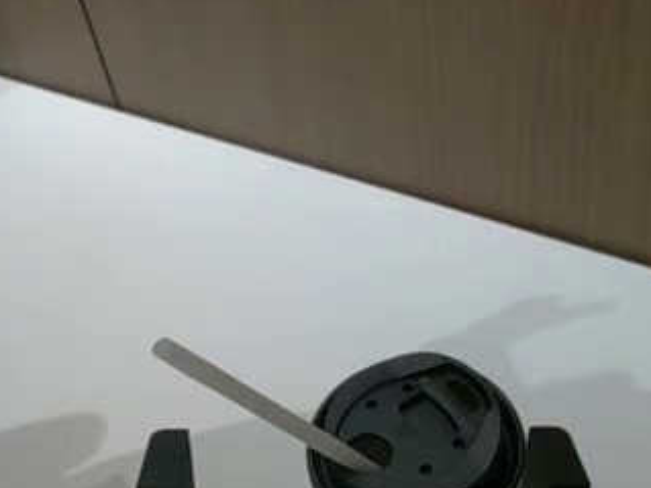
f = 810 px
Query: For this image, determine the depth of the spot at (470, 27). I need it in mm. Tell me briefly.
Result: From the lens, the spot at (470, 27) is about 469 millimetres away.
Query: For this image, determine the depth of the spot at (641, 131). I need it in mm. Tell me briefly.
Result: From the lens, the spot at (641, 131) is about 449 millimetres away.
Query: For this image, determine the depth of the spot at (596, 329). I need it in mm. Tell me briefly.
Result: From the lens, the spot at (596, 329) is about 477 millimetres away.
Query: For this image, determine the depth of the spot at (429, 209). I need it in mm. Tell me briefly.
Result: From the lens, the spot at (429, 209) is about 582 millimetres away.
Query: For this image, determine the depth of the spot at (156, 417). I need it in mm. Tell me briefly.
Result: From the lens, the spot at (156, 417) is about 473 millimetres away.
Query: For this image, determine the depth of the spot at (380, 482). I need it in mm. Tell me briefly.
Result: From the lens, the spot at (380, 482) is about 304 millimetres away.
